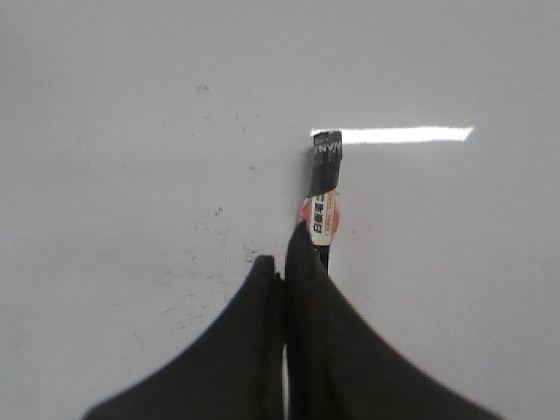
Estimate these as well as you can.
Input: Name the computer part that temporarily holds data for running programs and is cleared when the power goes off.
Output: RAM
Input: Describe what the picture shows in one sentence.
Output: A black gripper reaches toward a black and white marker with a red patch on its label, lying on a pale surface dotted with small dark marks.
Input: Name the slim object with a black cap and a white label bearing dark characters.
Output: It is a marker pen.
Input: In the actual world, pixel [26, 141] is how far from the marker @ [322, 201]? Reply in plain English.
Output: That's roughly 21.9 centimetres.
